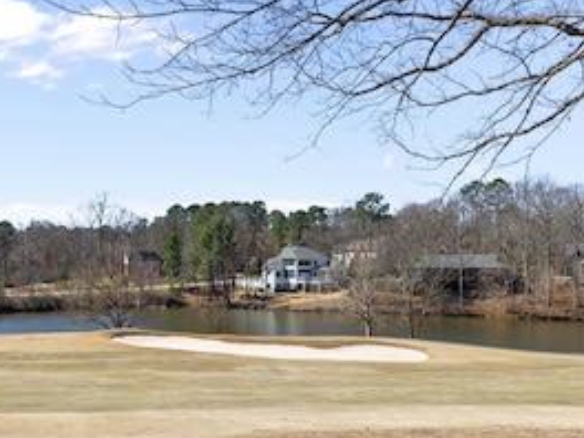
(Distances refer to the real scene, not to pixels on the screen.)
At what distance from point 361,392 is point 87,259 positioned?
44635 millimetres

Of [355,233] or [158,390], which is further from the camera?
[355,233]

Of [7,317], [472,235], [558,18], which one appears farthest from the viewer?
[472,235]

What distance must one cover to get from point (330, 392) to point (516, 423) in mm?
4820

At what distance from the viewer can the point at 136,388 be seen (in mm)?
14266

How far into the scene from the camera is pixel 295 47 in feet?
14.9

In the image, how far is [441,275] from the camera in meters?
49.9

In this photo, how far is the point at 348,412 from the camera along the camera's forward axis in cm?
1180

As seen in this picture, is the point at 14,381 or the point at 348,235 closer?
the point at 14,381

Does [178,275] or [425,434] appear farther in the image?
[178,275]

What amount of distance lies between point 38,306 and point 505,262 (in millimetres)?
33771

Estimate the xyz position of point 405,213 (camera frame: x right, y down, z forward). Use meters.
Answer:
(7.85, -0.31, 56.28)

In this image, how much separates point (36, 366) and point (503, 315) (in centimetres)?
3910

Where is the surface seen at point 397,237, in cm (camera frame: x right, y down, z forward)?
(643, 124, 4992)

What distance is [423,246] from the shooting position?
49066 mm

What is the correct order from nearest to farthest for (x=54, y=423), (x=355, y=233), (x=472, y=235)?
(x=54, y=423) → (x=472, y=235) → (x=355, y=233)

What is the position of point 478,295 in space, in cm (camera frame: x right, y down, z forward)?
(1309, 548, 5699)

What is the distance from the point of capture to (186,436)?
7.96 metres

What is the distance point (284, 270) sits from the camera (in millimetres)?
76178

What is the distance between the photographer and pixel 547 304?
5246 centimetres

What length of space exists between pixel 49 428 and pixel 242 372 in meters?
7.86

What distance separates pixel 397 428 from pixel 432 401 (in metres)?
4.61

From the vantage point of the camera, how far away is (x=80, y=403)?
12.6 metres
